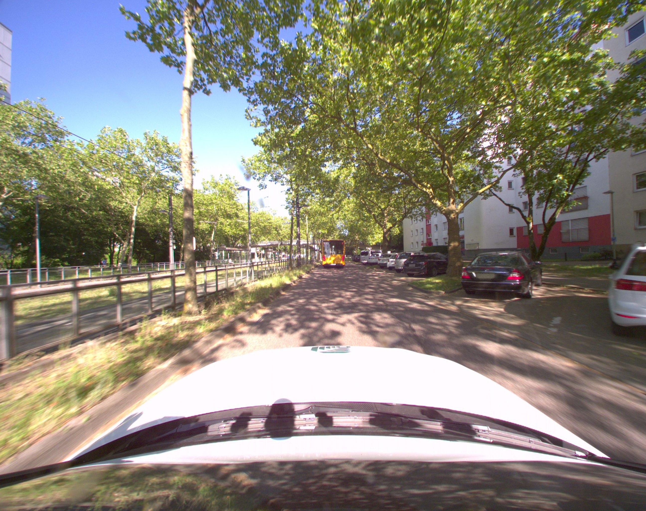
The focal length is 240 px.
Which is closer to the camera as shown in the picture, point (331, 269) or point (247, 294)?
point (247, 294)

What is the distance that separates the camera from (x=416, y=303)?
23.8 ft

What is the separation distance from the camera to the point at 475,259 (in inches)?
317

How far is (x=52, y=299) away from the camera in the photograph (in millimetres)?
9439

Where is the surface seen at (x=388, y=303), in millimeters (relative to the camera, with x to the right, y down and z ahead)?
(1823, 1471, 7256)

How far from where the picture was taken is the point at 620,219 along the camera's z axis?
19.0m

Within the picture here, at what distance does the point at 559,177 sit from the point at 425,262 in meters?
7.68

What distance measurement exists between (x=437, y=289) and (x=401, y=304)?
2.69 meters

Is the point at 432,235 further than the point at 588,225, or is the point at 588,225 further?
the point at 432,235

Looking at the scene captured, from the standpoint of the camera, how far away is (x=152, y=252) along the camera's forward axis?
51251mm

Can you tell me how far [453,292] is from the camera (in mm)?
8708

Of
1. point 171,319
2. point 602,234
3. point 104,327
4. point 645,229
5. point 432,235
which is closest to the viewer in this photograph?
point 104,327

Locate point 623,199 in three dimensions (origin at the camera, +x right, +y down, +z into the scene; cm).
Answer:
(2303, -421, 1879)

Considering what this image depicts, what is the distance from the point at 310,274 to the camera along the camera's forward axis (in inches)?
730

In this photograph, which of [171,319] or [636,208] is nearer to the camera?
[171,319]

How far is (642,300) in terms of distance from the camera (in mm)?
3639

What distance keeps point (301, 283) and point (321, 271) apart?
904 cm

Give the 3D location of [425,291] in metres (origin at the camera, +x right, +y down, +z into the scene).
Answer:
(3.72, 1.41, 9.21)

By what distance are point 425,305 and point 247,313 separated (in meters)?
4.90

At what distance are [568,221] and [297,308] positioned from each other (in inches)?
1135

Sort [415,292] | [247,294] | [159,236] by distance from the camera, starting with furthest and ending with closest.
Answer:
[159,236] → [415,292] → [247,294]

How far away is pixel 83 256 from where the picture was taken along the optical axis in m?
33.8

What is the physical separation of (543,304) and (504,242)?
2648 centimetres
